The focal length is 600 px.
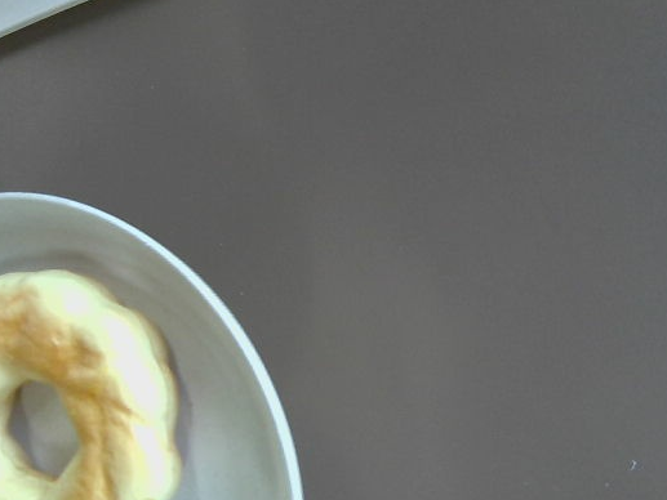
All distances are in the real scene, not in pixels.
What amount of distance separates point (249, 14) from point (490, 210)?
18.4 centimetres

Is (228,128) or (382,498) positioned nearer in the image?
(382,498)

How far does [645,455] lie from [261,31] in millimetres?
313

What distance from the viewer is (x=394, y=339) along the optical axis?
1.099 feet

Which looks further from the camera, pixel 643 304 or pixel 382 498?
pixel 382 498

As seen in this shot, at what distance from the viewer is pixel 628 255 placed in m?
0.290

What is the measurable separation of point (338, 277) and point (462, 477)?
0.131 m

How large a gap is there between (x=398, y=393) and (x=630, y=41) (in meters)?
0.218

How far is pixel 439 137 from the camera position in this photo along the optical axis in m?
0.321

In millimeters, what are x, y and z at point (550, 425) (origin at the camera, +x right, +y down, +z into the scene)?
(114, 92, 307)

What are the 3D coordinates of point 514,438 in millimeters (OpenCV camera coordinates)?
(97, 101, 314)

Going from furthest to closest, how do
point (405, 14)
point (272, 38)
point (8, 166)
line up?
point (8, 166) → point (272, 38) → point (405, 14)

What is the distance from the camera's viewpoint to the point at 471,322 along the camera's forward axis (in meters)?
0.319

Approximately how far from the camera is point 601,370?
0.297m

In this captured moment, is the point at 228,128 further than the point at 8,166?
No

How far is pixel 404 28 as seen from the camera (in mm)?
326

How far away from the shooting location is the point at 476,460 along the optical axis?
321 millimetres

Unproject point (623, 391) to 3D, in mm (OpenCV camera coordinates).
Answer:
(146, 71, 293)

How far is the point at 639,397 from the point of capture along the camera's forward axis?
29.1 cm

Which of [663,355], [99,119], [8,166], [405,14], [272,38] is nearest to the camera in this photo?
[663,355]

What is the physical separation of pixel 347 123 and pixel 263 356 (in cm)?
14.8

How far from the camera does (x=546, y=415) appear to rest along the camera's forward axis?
0.307 metres

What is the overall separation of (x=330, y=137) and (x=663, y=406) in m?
0.225
